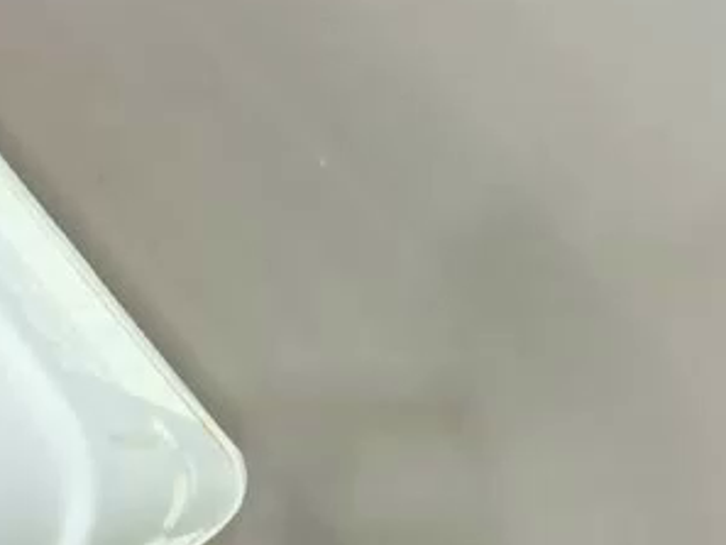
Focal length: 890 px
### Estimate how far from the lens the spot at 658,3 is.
Relative to the camera, the spot at 658,3 sits at a depth of 0.28 metres.

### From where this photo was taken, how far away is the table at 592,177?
The z-distance from the camera to the table at 592,177 is 0.26 metres.

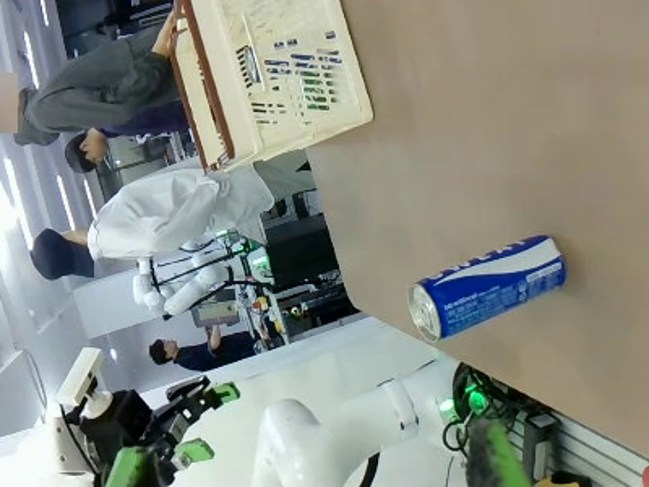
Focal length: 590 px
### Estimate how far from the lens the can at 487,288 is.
Relative to the camera, the can at 487,288 sits at a depth of 0.46 metres.

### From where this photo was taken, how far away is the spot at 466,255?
The z-distance from the camera to the spot at 466,255 is 0.65 metres.

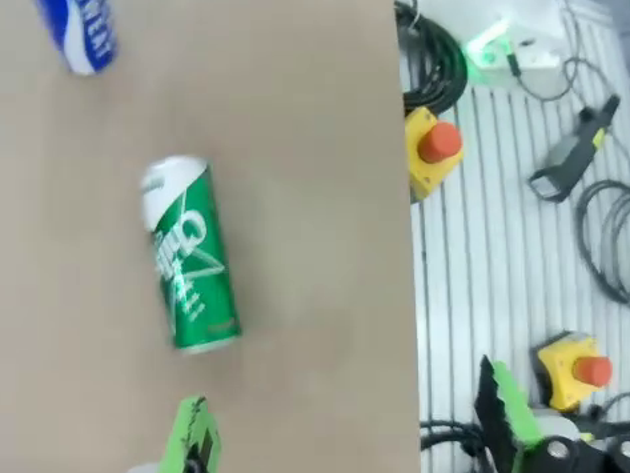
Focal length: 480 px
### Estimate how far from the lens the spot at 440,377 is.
Relative to the camera, the spot at 440,377 sits at a depth of 0.55 metres.

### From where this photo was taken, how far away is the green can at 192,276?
The z-distance from the camera to the green can at 192,276 is 0.32 metres.

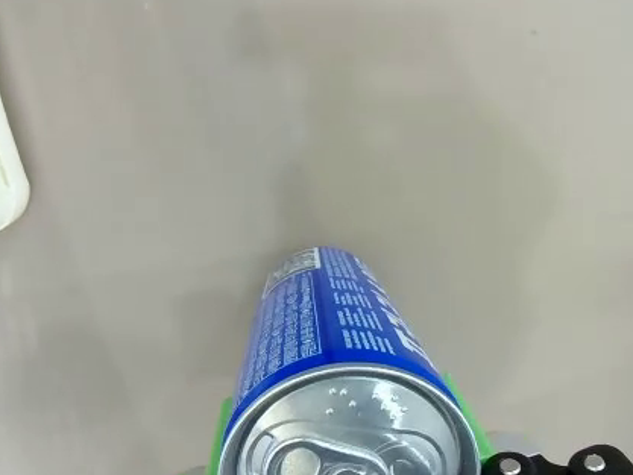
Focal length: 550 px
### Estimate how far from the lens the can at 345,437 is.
Relative to the camera, the can at 345,437 sits at a depth of 0.10 metres.

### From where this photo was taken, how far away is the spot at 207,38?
The z-distance from the camera to the spot at 207,38 is 0.20 metres.

